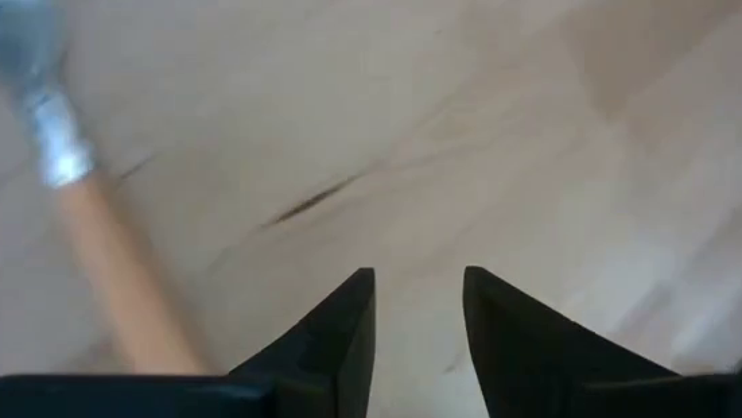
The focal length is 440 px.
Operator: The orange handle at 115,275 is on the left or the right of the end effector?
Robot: Left
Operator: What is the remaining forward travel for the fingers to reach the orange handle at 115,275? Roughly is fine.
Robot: 2 cm
